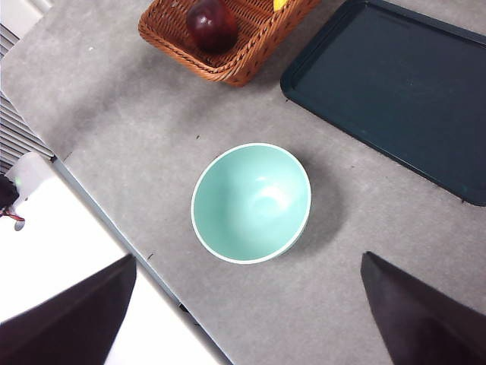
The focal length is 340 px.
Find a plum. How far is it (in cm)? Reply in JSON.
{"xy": [212, 23], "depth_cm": 43.5}
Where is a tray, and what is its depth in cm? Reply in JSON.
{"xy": [395, 90], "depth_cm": 37.2}
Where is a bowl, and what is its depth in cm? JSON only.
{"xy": [252, 202], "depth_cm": 37.7}
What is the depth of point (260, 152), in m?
0.353
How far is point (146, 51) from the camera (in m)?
0.539
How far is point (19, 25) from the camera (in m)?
1.293
